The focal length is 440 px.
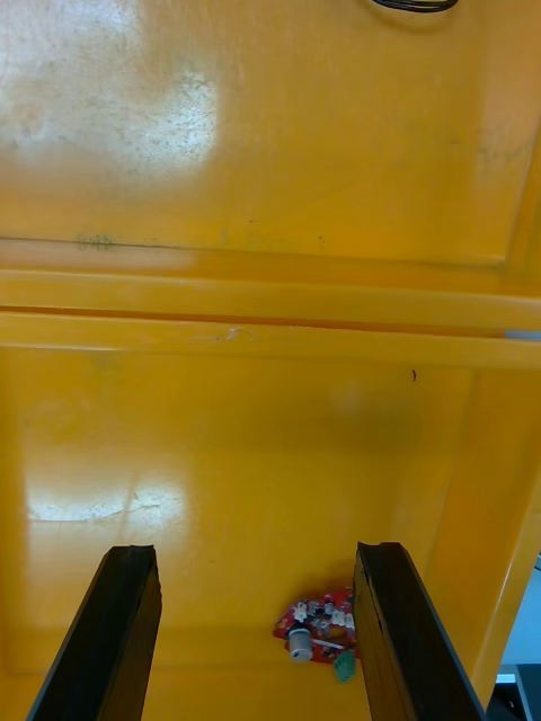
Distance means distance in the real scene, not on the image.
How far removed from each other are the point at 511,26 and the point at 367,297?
6.29 inches

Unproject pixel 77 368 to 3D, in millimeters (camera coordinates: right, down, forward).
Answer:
(-103, 11, 250)

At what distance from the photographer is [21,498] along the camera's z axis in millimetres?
273

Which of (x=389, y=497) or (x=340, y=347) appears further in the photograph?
(x=389, y=497)

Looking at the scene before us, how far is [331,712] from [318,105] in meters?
0.419

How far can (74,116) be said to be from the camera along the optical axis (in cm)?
21.2

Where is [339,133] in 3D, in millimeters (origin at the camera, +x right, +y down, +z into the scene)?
(41, -110, 223)

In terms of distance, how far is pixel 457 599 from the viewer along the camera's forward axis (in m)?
0.285

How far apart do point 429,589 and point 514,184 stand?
10.87 inches

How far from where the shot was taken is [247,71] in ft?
0.694

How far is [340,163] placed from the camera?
0.228m

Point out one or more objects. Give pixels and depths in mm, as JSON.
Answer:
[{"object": "yellow bin", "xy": [271, 169], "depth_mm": 226}]

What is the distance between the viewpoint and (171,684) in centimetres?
32.4

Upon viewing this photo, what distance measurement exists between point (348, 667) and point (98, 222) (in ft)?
1.163

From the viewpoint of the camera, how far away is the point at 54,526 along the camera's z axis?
281mm

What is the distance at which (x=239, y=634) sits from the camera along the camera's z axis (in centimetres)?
32.3

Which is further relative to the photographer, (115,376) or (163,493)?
(163,493)
